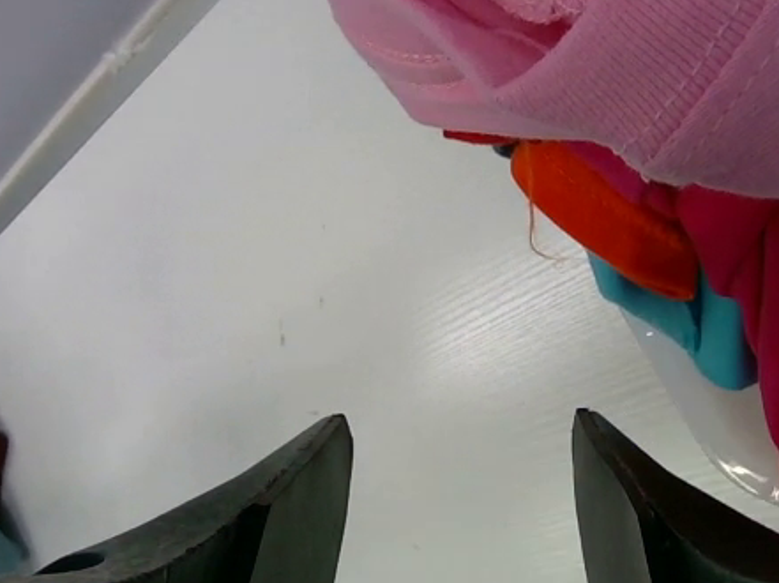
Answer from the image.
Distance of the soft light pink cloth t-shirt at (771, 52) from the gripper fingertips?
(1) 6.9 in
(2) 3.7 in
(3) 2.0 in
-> (2)
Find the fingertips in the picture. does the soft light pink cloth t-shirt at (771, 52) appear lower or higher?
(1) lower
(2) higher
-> (2)
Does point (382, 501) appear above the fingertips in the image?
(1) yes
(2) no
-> (2)
